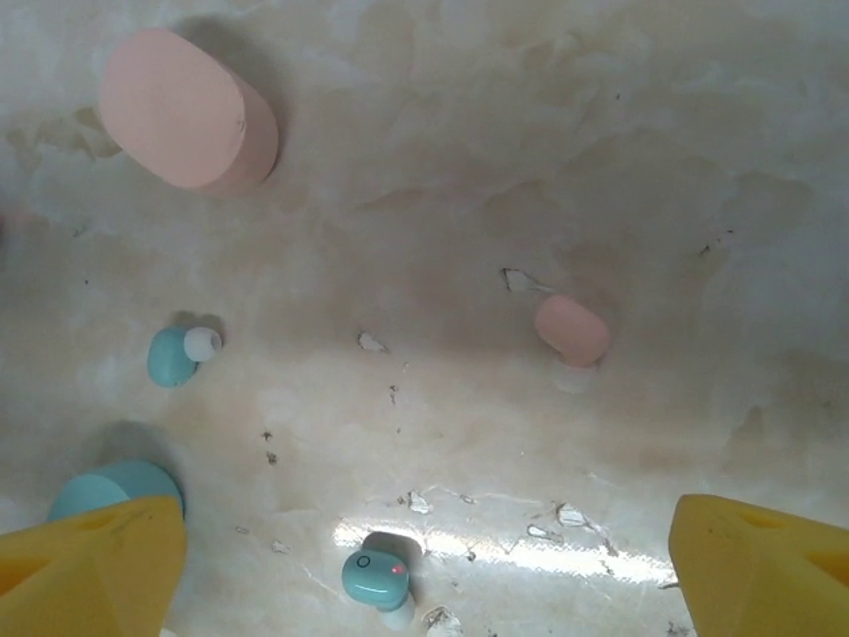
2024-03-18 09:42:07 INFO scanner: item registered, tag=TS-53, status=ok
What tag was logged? The tag TS-53
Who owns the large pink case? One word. Unknown
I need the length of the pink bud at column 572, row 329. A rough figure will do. 1 inch.
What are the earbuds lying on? They are lying on a worn, marbled beige surface.
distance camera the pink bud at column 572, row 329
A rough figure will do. 6 inches.
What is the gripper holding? The gripper isn't holding anything.
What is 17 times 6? 17 times 6 is 102.
